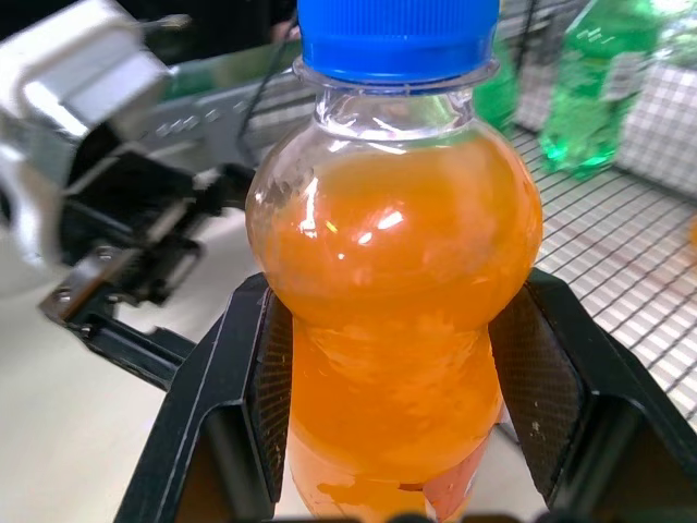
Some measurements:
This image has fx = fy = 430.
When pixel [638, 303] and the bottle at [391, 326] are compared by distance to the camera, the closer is the bottle at [391, 326].
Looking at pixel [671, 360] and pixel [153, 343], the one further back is pixel [671, 360].
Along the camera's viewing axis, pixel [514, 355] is 8.4 cm out.
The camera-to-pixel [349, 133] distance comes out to 6.8 cm.
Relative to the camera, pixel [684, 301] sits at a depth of 26.8 cm.
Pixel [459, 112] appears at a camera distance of 6.5 cm.
